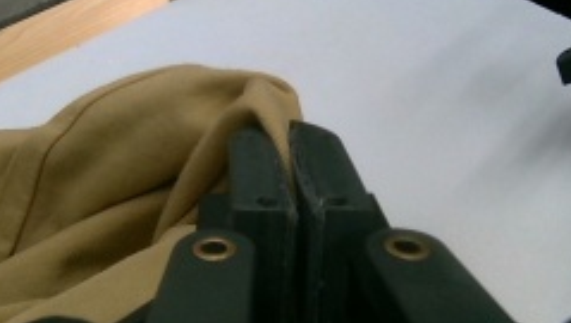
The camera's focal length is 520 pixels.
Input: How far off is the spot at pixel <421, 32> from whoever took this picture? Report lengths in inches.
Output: It's roughly 20.4 in from the lens.
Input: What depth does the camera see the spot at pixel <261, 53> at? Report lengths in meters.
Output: That's 0.473 m.
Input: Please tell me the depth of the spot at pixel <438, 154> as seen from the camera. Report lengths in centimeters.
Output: Maybe 41.9 cm.
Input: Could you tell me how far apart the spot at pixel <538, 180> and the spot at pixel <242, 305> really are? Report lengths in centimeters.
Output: My estimate is 40.1 cm.
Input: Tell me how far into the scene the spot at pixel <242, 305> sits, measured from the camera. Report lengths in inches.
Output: The depth is 2.4 in.
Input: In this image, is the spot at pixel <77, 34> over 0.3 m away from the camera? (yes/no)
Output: Yes.
